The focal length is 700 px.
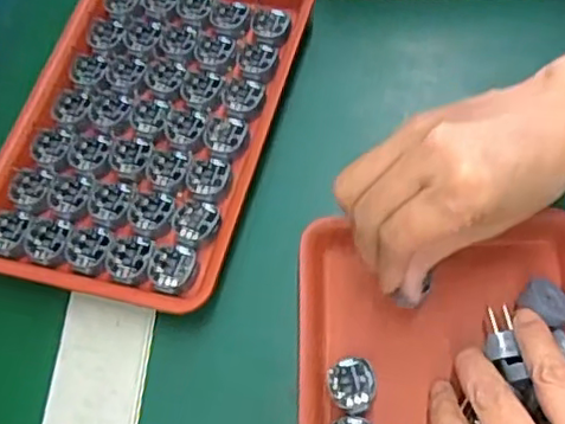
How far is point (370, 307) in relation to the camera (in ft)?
1.255

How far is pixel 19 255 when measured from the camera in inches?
16.70

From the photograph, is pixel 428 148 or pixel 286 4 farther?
pixel 286 4

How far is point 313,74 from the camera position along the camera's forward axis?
46.0 centimetres

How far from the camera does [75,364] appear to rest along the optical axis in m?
0.404

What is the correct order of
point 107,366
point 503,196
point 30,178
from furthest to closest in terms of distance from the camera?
point 30,178, point 107,366, point 503,196

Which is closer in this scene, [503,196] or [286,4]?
[503,196]

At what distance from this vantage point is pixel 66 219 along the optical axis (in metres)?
0.429

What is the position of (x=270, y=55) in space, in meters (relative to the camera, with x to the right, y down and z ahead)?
(-0.007, -0.103, 0.458)

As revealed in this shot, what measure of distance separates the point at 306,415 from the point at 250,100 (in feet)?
0.650

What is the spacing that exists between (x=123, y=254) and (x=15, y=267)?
0.059 metres

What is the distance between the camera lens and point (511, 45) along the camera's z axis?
1.467 ft

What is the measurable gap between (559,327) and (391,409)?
9.7 centimetres

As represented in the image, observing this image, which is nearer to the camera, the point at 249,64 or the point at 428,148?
the point at 428,148

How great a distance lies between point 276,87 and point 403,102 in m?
0.082

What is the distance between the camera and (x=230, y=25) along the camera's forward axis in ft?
1.549

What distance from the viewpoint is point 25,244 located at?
0.424 metres

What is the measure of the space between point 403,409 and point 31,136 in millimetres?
283

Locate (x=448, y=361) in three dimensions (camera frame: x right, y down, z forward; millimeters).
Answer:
(90, 81, 371)

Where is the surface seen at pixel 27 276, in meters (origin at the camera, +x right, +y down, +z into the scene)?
(-0.140, 0.036, 0.409)

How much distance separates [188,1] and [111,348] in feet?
0.778

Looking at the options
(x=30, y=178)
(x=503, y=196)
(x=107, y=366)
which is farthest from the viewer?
(x=30, y=178)

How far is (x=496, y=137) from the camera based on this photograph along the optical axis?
305mm
